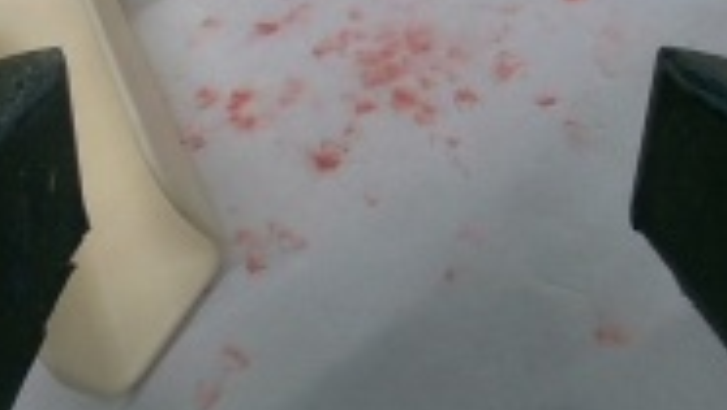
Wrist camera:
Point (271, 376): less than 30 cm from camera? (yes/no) yes
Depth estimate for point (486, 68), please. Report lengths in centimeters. About 14.4 cm.
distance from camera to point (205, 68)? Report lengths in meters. Its depth is about 0.158 m.
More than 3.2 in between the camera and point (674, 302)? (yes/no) yes
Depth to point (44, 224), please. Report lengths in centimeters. Point (44, 224) sits about 9.7 cm away.
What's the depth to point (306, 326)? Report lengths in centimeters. It's about 13.6 cm away.
